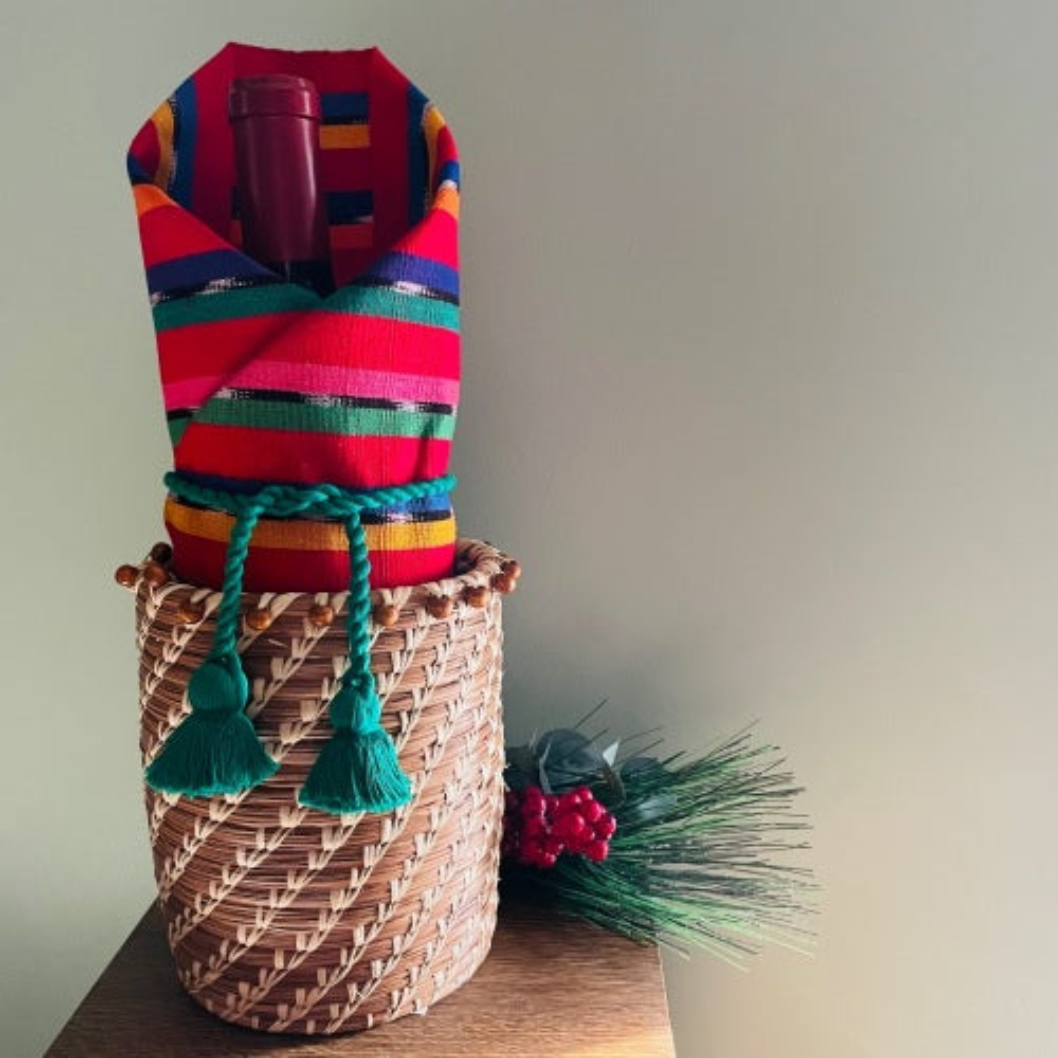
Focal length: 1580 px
What's the grasp width for the colorful striped fabric wrap?
Options: 9.5 cm | 28.8 cm | 16.6 cm | 5.5 cm
=> 9.5 cm
Next: the green braided cord at pixel (225, 676) or the pine sprig, which is closer to the camera?
Options: the pine sprig | the green braided cord
=> the green braided cord
Give me the width of the woven wicker basket, please.
Options: 6.6 cm | 20.0 cm | 11.5 cm
=> 11.5 cm
Looking at the green tassel at pixel (212, 737), how wide is it?
Options: 1.3 cm | 2.4 cm | 0.7 cm | 4.5 cm
=> 4.5 cm
How wide is the pine sprig, so I know how far to open the claw?
Options: 16.8 cm | 7.6 cm | 81.0 cm | 36.9 cm
=> 7.6 cm
